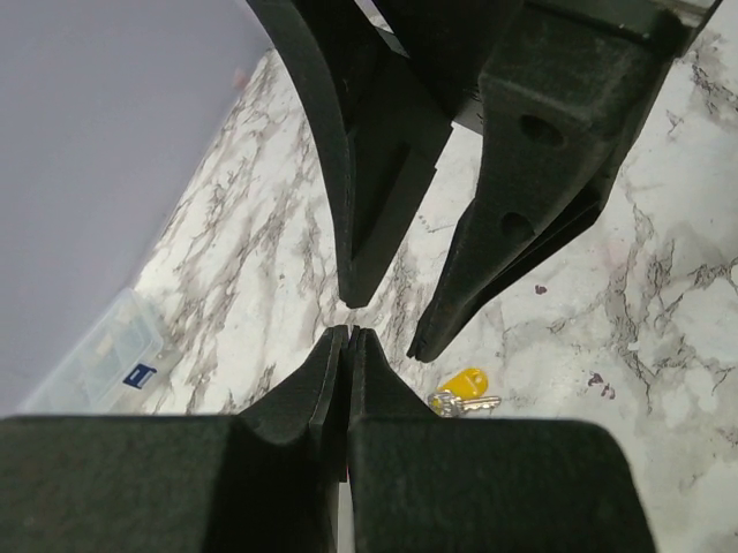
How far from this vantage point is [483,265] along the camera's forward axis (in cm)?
11.4

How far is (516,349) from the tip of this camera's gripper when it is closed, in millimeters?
221

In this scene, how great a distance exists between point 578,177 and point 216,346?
479 millimetres

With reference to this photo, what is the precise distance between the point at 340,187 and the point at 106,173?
62.6 centimetres

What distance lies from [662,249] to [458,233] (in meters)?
0.28

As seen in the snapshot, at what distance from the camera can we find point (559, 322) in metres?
0.33

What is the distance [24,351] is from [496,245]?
655 millimetres

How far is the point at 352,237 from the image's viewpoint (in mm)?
144

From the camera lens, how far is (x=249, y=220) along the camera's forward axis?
1.920 ft

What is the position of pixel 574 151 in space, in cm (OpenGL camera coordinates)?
(3.2, 2.0, -7.0)

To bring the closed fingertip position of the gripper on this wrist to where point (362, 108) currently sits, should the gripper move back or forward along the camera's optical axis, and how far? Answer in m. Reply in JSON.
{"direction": "back", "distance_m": 0.036}

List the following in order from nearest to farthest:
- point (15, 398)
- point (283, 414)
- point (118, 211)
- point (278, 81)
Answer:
point (283, 414) → point (15, 398) → point (118, 211) → point (278, 81)

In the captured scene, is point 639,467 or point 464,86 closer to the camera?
point 464,86

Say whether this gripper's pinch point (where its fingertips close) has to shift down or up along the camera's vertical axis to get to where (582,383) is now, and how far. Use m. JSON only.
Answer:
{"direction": "down", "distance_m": 0.049}

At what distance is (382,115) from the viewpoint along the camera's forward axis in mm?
123

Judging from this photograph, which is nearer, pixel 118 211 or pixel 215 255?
pixel 215 255

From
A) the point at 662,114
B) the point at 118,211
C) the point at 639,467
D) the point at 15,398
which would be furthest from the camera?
the point at 118,211

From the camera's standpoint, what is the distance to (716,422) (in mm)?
259

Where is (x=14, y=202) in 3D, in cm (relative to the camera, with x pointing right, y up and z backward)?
(-43.3, 9.7, -54.0)

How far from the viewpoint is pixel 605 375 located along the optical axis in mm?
299

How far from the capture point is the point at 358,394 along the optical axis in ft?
0.29

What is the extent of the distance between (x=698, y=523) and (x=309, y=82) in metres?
0.29

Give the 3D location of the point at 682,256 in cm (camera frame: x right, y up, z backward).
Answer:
(21.5, 1.8, -31.2)

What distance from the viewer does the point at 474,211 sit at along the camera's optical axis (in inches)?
4.10

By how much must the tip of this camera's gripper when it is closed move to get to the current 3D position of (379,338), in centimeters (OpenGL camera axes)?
(1.3, -3.1, -25.0)

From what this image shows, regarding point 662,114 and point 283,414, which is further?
point 662,114

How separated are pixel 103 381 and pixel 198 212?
271mm
